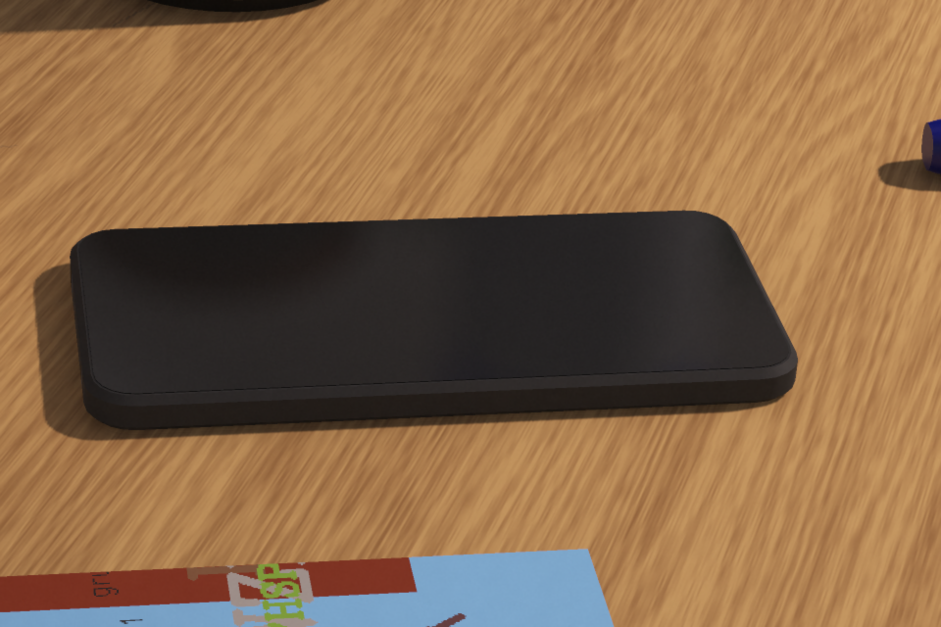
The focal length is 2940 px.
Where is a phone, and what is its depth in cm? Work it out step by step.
Position in the image: (420, 319)
Endpoints: (76, 331), (769, 301)
Span in the image = √((769 − 76)² + (331 − 301)²) = 694 px
Physical span ≈ 14.4 cm
Depth = focal length × physical span ÷ span in the image = 2940 × 14.4 ÷ 694 = 61.0 cm
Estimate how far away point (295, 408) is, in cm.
57.8
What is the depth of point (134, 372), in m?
0.578
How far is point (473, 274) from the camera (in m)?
0.620
